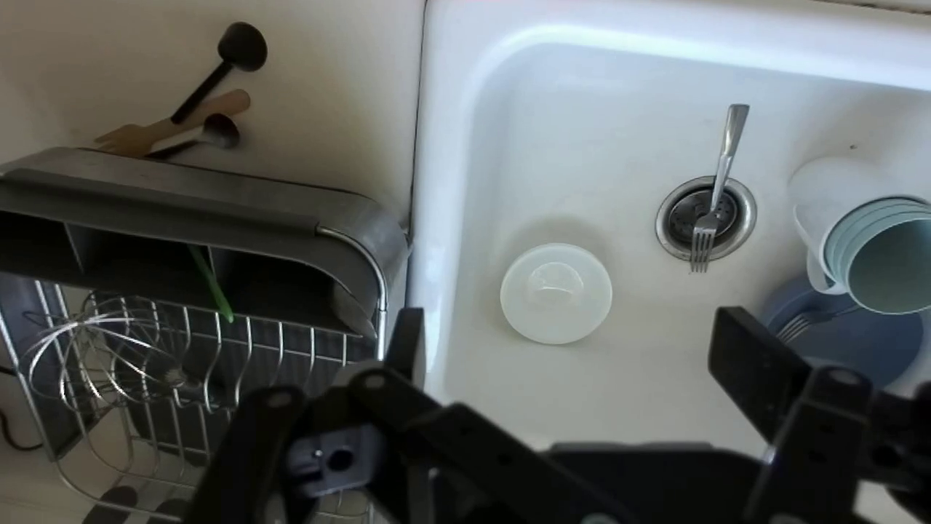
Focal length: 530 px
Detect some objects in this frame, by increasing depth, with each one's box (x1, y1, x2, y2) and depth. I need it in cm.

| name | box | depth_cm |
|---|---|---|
| black ladle | [170, 22, 268, 124] | 42.0 |
| light green cup | [824, 198, 931, 314] | 44.7 |
| black ladle | [145, 114, 240, 160] | 44.9 |
| wooden fork | [95, 90, 250, 157] | 46.7 |
| white mug | [788, 157, 915, 295] | 53.8 |
| metal whisk | [20, 297, 217, 413] | 57.8 |
| white sink | [409, 0, 931, 456] | 58.8 |
| blue plate | [759, 275, 924, 388] | 61.1 |
| metal dish rack | [0, 149, 409, 522] | 62.8 |
| silver metal fork | [776, 304, 861, 344] | 64.4 |
| silver metal fork | [690, 104, 749, 273] | 64.7 |
| white plastic lid | [500, 243, 612, 344] | 66.0 |

